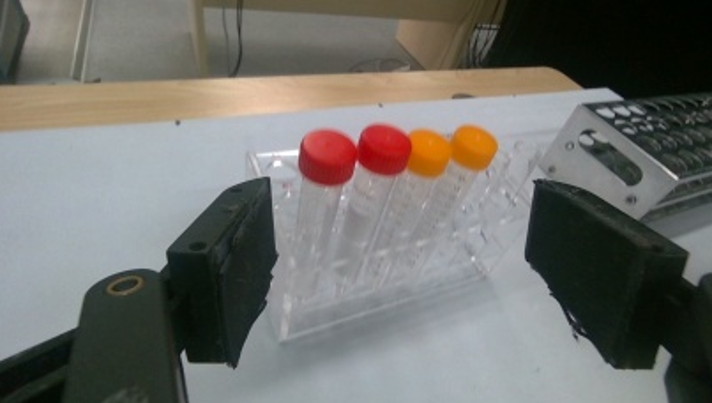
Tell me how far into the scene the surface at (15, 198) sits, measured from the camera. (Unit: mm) I'd say 245 millimetres.
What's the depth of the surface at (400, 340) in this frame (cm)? The depth is 22.8 centimetres.
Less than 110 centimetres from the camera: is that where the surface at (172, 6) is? No
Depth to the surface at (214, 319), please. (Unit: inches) The depth is 2.7 inches.
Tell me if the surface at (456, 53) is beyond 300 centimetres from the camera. No
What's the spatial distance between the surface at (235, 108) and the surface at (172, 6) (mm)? About 2139 millimetres.
